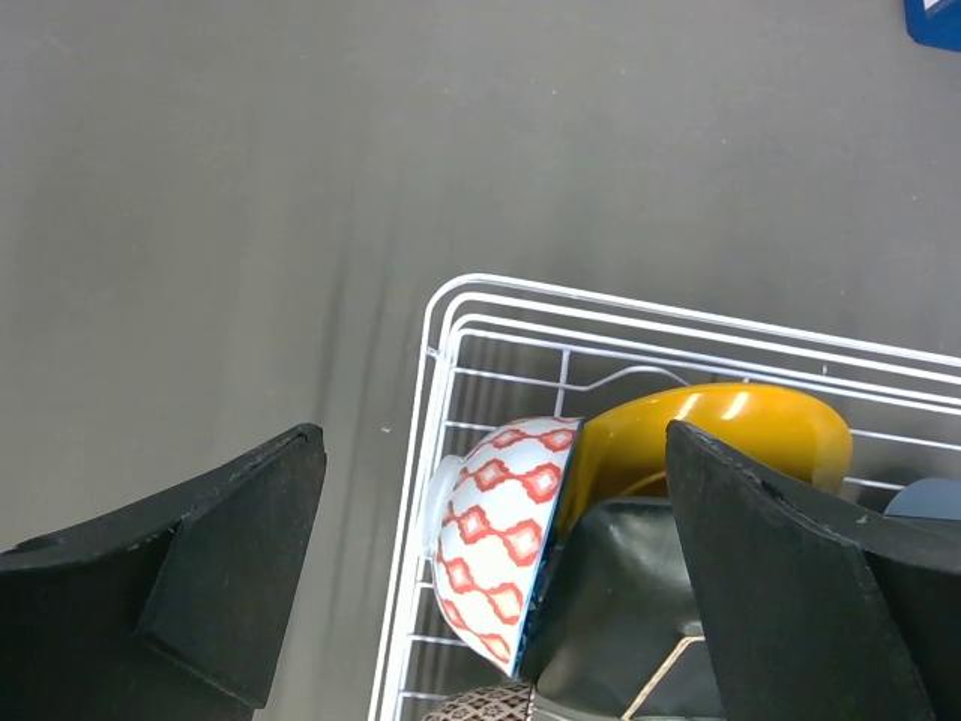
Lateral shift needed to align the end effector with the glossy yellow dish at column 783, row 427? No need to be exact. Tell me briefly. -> Approximately 0.12 meters to the right.
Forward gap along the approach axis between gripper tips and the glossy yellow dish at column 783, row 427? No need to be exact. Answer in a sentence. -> It's 0.06 meters.
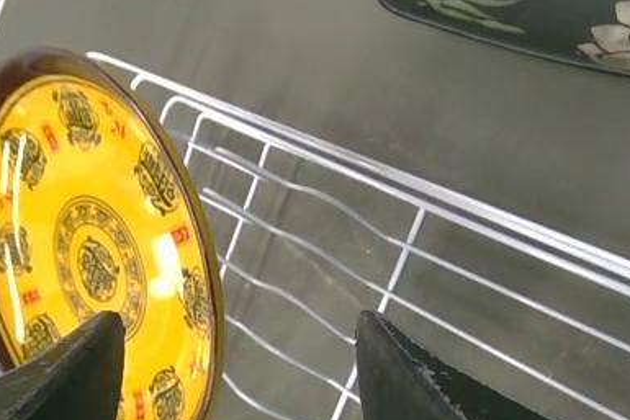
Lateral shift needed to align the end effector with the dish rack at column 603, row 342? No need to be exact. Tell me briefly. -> Approximately 0.17 meters to the right.
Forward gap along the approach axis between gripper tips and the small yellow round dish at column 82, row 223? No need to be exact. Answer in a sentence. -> It's 0.07 meters.
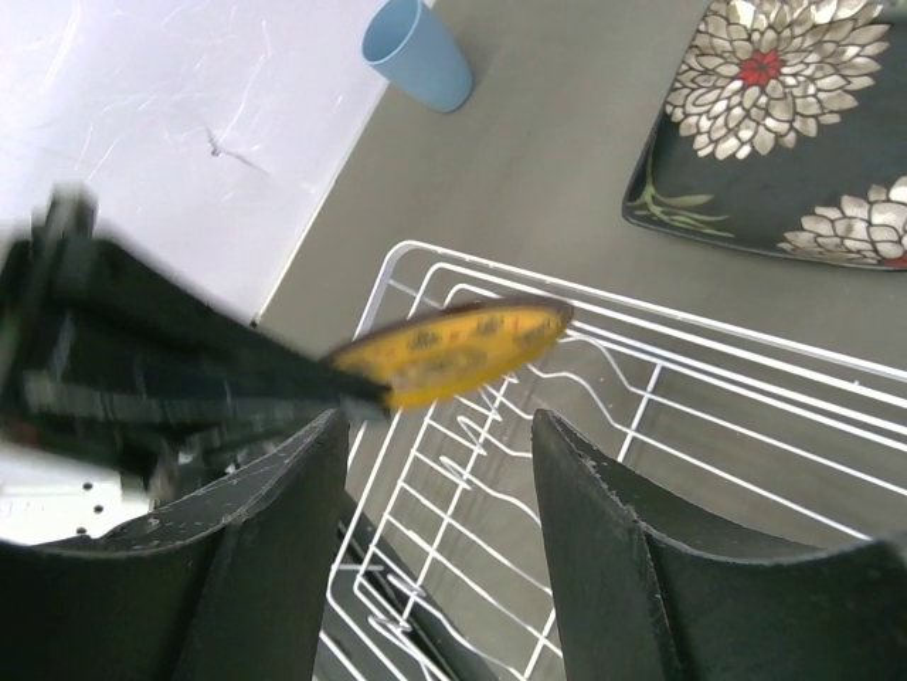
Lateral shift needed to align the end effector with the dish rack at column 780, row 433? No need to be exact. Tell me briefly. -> Approximately 0.20 meters to the right.
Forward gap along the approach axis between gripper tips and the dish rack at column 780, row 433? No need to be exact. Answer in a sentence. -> It's 0.09 meters.
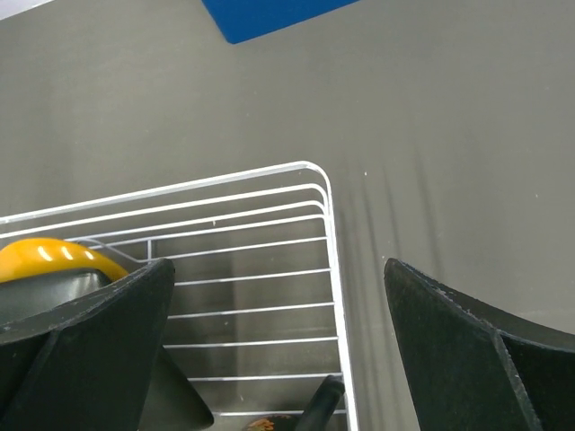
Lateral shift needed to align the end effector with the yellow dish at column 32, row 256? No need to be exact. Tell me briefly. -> Approximately 0.21 meters to the left.
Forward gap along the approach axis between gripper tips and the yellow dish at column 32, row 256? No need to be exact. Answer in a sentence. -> It's 0.08 meters.
